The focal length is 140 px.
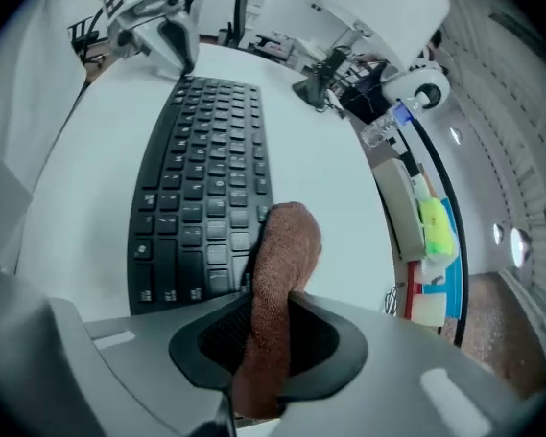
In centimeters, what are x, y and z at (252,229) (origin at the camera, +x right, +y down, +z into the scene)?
(-1.7, 0.9, 12.3)

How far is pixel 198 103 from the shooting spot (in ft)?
0.447

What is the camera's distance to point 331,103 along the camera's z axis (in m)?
0.317

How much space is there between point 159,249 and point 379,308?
333mm

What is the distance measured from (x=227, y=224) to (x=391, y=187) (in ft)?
1.192

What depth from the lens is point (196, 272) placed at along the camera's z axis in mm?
96

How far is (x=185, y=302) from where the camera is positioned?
8.7cm

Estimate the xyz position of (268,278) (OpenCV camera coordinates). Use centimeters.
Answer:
(-0.3, 4.1, 9.3)

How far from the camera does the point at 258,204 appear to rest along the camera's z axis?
13.2 centimetres

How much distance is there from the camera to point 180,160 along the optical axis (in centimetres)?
11.3

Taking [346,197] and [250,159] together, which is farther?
[346,197]

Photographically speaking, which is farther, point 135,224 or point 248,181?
point 248,181

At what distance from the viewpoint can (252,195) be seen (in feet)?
0.434

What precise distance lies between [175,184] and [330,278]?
0.651ft

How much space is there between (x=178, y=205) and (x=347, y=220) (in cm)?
22.3

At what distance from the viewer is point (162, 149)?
0.109 meters

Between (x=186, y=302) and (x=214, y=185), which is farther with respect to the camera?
(x=214, y=185)

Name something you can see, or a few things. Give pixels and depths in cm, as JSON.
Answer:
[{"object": "cloth", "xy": [283, 262], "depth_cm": 9.8}, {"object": "keys", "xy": [201, 181], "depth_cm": 11.7}]
